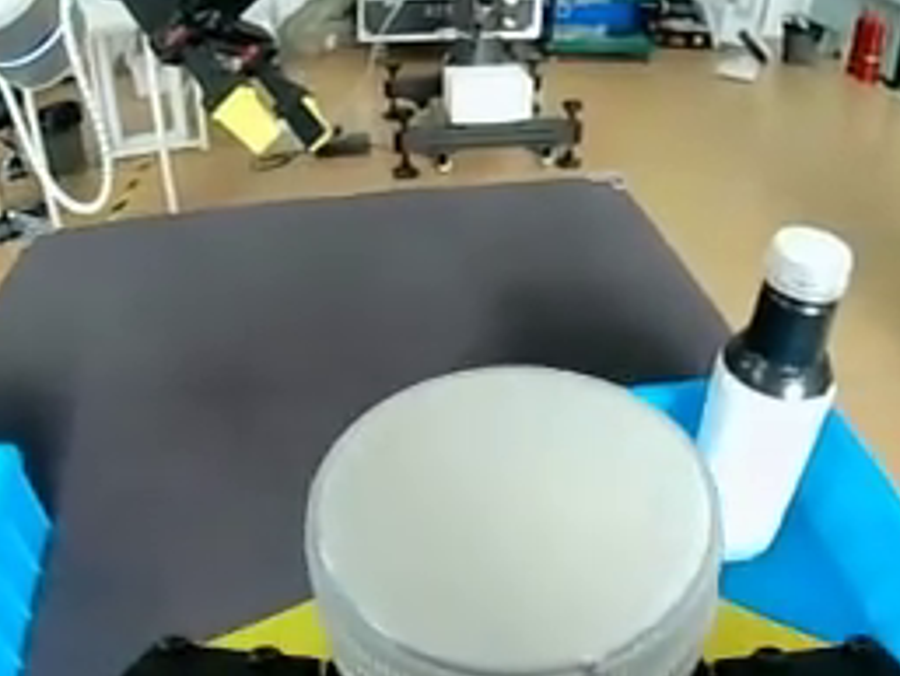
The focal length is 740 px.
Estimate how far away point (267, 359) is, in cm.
54.9
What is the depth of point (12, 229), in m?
2.081
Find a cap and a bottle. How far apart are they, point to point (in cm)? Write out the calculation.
Cap: at (807, 260), depth: about 32.2 cm
Bottle: at (758, 425), depth: about 36.0 cm
Offset in the image plane: about 8.0 cm
Depth offset = 36.0 - 32.2 = 3.8 cm
Straight-line distance = sqrt(offset in the image plane^2 + depth offset^2) = sqrt(8.0^2 + 3.8^2) = 8.9 cm
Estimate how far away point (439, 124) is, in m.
2.563
